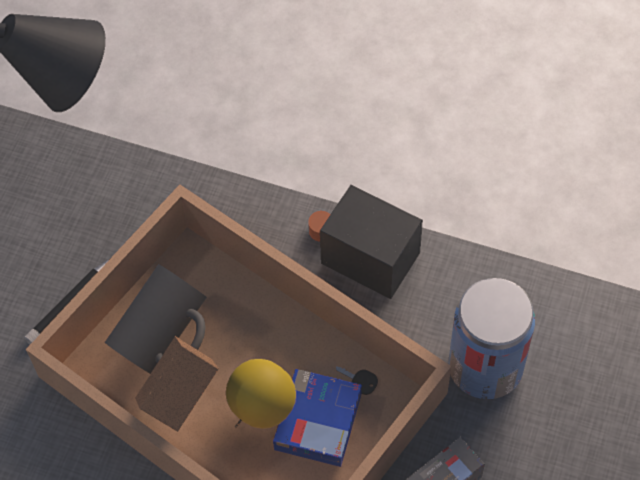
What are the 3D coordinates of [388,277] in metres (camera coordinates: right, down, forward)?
(0.077, 0.042, 1.677)

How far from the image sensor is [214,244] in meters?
1.753

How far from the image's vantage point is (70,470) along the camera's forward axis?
1.628m

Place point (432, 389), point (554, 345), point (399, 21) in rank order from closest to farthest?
1. point (432, 389)
2. point (554, 345)
3. point (399, 21)

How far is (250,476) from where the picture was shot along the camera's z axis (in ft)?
5.308

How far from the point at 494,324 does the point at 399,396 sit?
170mm

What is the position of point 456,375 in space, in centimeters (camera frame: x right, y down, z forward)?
(15.1, 14.9, 164.4)

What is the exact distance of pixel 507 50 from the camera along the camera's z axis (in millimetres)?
2721

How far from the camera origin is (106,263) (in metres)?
1.666

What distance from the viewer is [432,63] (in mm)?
2711

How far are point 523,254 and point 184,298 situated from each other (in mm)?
1023

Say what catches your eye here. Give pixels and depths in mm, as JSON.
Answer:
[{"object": "key", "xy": [362, 379], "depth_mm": 1667}]

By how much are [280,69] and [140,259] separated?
3.491 ft

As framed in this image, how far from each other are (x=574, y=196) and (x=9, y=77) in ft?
3.406

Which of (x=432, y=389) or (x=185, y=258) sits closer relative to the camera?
(x=432, y=389)

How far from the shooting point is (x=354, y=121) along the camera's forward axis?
2653 mm

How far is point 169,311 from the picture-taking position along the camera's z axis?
1.617m

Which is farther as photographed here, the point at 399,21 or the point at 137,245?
the point at 399,21
